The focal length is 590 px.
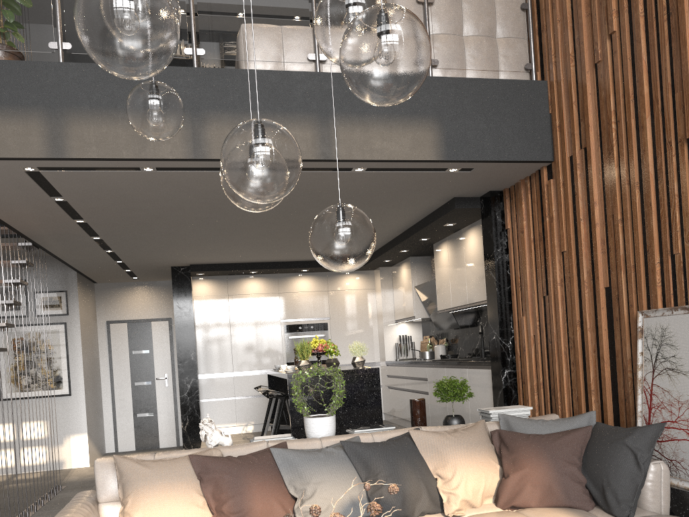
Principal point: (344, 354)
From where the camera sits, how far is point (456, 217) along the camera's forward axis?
5.66 m

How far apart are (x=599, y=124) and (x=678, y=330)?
1.53m

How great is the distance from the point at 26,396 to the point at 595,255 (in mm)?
7156

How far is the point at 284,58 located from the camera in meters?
4.06

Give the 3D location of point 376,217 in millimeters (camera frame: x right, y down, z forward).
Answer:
(320, -1370, 5905)

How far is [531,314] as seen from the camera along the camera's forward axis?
4.85 meters

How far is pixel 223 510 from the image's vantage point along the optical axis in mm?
3029

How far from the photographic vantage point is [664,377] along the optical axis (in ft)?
11.1

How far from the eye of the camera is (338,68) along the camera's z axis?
4168 mm

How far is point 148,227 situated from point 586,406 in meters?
4.23

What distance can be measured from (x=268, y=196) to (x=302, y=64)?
2.87 metres

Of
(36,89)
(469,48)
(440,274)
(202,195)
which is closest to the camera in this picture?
(36,89)

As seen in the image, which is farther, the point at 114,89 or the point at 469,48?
the point at 469,48

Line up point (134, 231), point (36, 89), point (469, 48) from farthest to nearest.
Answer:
1. point (134, 231)
2. point (469, 48)
3. point (36, 89)

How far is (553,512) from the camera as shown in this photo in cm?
314

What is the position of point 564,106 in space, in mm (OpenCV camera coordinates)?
(1578, -1778, 4230)

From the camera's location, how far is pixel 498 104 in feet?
14.1

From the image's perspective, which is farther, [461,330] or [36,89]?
[461,330]

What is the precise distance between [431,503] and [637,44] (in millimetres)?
2938

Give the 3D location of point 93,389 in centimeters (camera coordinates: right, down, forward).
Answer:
(-365, 51, 855)

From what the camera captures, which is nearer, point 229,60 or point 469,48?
point 469,48

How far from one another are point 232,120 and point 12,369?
5.60 meters

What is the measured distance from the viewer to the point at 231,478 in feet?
10.2
